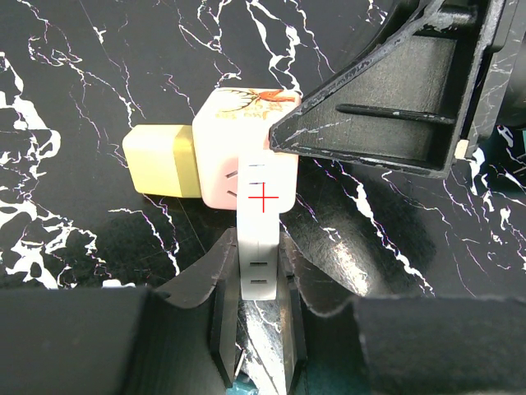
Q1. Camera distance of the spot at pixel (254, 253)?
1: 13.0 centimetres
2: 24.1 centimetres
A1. 1

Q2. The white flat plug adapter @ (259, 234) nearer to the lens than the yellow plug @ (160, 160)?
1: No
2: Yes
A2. 2

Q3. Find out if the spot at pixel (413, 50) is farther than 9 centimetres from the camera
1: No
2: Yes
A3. 2

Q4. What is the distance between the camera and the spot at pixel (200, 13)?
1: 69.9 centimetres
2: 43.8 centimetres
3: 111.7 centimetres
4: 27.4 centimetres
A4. 4

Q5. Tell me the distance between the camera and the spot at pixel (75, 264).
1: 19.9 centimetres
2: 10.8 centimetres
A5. 1

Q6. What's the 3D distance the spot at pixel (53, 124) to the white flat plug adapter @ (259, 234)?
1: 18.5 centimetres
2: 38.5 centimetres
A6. 1

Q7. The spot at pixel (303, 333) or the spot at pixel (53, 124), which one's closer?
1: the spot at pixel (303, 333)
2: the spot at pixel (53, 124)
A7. 1

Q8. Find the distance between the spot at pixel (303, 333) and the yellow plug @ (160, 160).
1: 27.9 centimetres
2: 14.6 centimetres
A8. 2

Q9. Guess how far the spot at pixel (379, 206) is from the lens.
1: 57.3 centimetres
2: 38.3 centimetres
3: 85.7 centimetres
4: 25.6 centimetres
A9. 4

